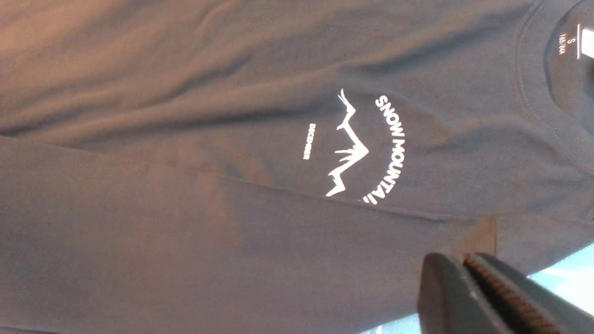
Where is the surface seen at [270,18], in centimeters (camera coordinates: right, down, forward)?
(-2.8, -12.7, 34.2)

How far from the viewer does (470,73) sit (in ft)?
1.07

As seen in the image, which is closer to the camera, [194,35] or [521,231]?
[521,231]

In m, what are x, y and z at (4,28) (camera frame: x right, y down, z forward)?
(-0.247, -0.120, 0.345)

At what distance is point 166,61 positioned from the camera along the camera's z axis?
33.5 cm

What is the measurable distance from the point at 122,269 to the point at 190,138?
0.347 feet

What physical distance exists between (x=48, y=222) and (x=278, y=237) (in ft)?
0.55

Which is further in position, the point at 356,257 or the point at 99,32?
the point at 99,32

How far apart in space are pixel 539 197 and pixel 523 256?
4.6 centimetres

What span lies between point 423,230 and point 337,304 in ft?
0.26

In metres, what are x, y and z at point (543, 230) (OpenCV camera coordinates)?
(0.165, 0.038, 0.293)

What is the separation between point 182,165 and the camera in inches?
12.34

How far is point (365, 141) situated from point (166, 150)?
0.15 meters

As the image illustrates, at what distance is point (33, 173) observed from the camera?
0.32 m

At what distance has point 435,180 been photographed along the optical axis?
0.31 meters

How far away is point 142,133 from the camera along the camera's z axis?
320mm

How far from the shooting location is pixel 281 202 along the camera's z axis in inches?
12.01

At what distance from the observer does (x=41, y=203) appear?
0.31 meters

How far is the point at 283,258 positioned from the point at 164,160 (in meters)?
0.12

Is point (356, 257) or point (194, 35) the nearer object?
point (356, 257)

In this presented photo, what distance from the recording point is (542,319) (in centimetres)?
7.9
